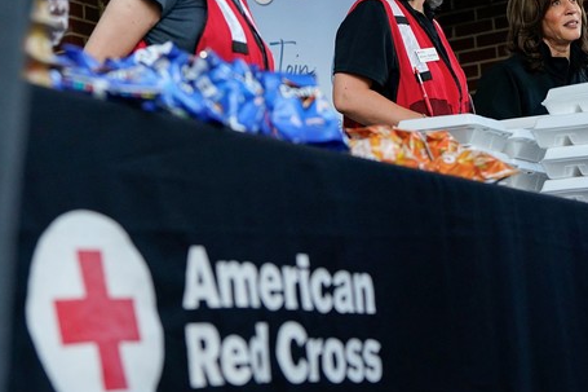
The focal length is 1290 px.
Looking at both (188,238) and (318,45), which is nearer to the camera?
(188,238)

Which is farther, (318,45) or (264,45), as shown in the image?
(318,45)

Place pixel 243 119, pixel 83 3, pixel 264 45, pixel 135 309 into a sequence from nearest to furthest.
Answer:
pixel 135 309, pixel 243 119, pixel 264 45, pixel 83 3

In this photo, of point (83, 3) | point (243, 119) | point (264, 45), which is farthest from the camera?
point (83, 3)

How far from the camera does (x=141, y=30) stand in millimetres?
2641

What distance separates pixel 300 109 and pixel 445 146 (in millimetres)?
508

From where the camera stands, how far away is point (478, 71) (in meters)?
7.73

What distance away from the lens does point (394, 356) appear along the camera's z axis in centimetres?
192

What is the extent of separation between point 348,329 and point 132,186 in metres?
0.46

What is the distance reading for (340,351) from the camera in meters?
1.80

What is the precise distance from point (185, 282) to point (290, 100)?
1.52 feet

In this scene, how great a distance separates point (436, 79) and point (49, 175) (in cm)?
221

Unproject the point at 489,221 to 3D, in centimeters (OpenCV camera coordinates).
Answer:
(34, 4, 221)

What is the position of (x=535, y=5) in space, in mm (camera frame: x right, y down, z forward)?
(786, -618, 4157)

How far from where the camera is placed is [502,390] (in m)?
2.16

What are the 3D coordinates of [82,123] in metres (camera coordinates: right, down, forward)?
(-0.23, -0.08, 1.43)

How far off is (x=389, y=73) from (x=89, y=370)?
2149 mm

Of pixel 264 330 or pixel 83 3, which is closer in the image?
pixel 264 330

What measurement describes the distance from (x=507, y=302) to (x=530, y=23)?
210 cm

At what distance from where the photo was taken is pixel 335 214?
6.03ft

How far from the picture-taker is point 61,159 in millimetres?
1396

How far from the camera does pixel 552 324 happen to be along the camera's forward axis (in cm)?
236

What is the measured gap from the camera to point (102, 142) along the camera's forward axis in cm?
146
